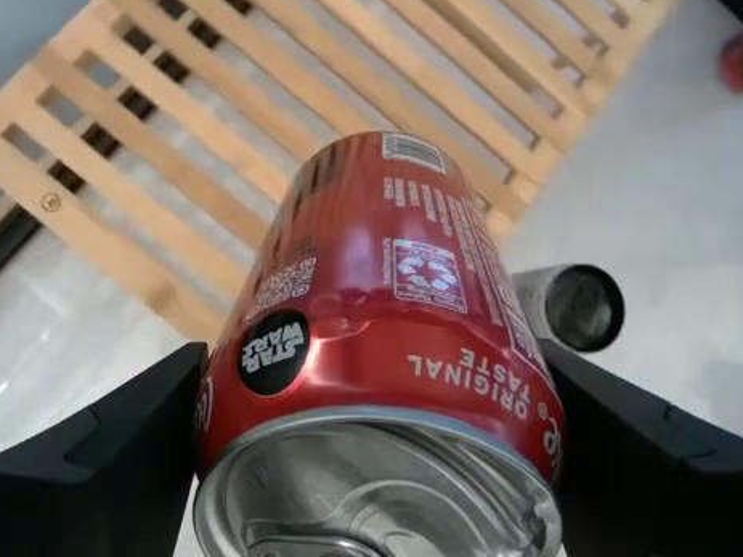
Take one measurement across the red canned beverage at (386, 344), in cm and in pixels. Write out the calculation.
True span ≈ 5.1 cm
Opposite edges: (217, 344), (538, 344)
Span in the image = 538 − 217 = 321 px
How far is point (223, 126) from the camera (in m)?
0.271
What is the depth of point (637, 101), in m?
0.519
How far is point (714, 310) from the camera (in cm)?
50.9
